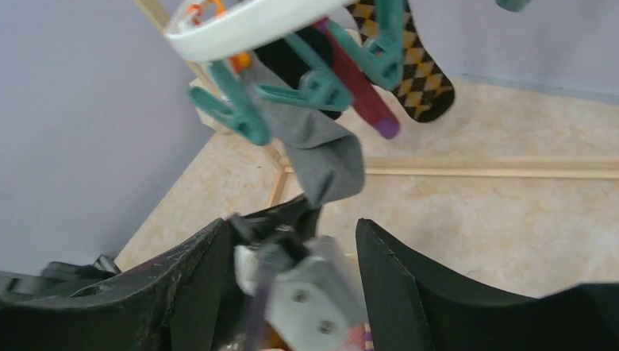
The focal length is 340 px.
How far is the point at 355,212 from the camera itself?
24.21 inches

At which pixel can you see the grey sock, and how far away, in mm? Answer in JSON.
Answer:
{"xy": [328, 160], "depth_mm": 312}

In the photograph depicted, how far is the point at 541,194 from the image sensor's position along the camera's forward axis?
1.666ft

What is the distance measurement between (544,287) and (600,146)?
0.23 m

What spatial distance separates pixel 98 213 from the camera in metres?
0.79

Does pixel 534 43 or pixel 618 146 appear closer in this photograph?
pixel 618 146

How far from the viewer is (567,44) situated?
0.54 meters

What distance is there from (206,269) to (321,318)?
70 mm

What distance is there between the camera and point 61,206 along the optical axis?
28.72 inches

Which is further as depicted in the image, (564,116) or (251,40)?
(564,116)

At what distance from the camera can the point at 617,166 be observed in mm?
468

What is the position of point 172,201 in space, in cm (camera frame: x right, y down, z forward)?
(-33.4, 6.3, 82.9)

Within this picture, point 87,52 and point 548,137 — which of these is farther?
point 87,52

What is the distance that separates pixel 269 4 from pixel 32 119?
2.396ft

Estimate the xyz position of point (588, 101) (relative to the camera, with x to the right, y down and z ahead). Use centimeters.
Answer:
(44.8, -11.9, 55.3)

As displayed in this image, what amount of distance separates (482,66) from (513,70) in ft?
0.18

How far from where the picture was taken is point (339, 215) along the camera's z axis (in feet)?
2.05

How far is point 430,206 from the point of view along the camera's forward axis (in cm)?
56.6
